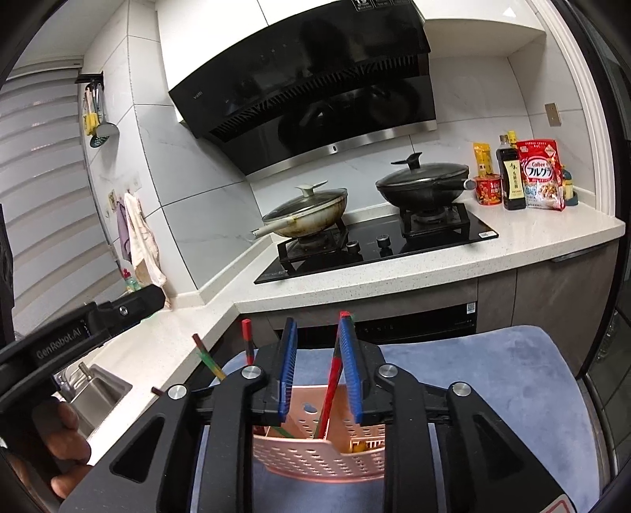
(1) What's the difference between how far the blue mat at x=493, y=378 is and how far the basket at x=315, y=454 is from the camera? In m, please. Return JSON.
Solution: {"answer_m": 0.092}
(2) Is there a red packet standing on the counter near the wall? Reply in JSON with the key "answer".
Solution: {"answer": "yes"}
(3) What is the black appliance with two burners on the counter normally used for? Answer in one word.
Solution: Cooking
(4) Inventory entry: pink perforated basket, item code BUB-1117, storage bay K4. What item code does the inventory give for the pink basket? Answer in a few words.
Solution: BUB-1117
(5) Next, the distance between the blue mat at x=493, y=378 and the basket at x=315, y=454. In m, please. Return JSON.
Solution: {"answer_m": 0.286}
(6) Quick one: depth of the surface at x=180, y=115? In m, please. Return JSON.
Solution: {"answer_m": 0.701}
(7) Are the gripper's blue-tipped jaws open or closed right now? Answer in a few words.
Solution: They are open.
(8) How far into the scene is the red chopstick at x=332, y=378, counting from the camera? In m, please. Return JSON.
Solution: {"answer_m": 0.195}
